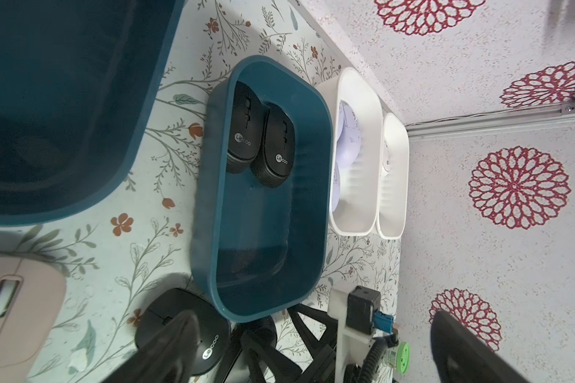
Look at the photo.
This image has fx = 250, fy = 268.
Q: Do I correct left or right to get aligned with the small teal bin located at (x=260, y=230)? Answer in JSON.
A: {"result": "left"}
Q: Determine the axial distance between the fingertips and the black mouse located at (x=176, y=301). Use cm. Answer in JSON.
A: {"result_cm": 9.5}
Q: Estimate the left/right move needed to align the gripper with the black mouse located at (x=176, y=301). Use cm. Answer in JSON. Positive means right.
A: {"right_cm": -13.0}
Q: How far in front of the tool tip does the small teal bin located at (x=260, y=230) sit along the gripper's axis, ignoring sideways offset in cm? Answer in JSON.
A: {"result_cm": 19.6}
